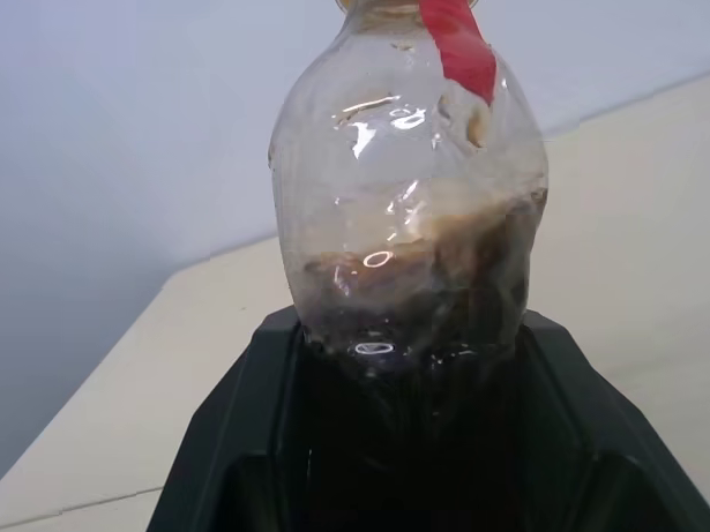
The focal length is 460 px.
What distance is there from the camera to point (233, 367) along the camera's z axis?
0.07 metres

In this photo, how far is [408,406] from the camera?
6.6 cm

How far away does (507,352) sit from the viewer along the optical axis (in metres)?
0.07

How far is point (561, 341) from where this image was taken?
7.4cm

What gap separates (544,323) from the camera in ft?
0.26

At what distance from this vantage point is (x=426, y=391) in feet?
0.21

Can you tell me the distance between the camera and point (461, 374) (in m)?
0.07

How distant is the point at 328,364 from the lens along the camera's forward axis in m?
0.07

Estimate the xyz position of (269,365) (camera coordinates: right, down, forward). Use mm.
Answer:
(-13, 15, 70)

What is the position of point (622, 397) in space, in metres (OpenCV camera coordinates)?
(0.039, 0.019, 0.065)

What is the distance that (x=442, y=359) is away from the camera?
65mm

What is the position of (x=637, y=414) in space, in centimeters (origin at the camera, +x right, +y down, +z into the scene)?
(4.0, 2.1, 6.3)
